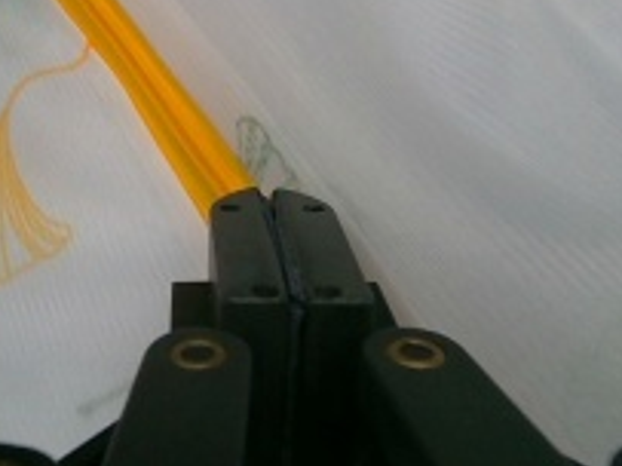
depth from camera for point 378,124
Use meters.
Point 378,124 sits about 0.131 m away.

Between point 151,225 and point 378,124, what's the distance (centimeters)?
It comes to 4.8 cm.

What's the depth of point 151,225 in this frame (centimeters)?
The depth is 11.8 cm.

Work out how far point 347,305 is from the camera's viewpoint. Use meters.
Estimated at 0.075 m.

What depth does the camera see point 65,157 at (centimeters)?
Maybe 13.5 cm.

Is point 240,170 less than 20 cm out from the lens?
yes

